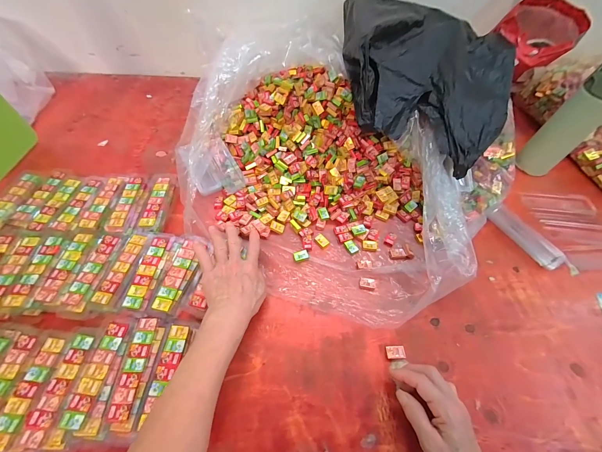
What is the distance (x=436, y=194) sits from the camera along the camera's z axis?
0.454 m

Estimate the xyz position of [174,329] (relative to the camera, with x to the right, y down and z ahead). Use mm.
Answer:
(-177, 144, 381)

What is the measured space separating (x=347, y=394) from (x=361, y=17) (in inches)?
24.10

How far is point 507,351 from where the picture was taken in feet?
1.323

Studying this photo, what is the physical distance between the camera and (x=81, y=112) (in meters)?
0.735

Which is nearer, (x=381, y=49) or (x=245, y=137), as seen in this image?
(x=381, y=49)

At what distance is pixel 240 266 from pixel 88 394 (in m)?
0.236

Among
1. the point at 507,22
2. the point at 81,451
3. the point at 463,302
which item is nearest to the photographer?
the point at 81,451

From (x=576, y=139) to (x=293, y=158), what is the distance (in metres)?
0.543

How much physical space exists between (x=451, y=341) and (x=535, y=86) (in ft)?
2.293

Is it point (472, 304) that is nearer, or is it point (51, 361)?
point (51, 361)

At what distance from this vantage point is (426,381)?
32.8cm

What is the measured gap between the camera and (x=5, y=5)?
705mm

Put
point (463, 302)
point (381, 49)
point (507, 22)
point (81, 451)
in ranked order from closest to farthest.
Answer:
point (81, 451) → point (463, 302) → point (381, 49) → point (507, 22)

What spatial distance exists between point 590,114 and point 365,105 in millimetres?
394

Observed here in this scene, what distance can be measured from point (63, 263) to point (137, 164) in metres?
0.274

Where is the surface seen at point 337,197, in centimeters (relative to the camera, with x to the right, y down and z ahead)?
(7.1, -5.6, 53.5)

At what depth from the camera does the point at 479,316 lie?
0.428 m

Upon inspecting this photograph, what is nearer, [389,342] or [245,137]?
[389,342]

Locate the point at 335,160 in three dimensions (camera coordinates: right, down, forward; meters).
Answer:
(0.071, -0.133, 0.556)

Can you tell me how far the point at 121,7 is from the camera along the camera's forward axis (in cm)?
74.1

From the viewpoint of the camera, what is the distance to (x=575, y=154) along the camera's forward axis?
0.613m

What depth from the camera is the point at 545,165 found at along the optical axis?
595mm
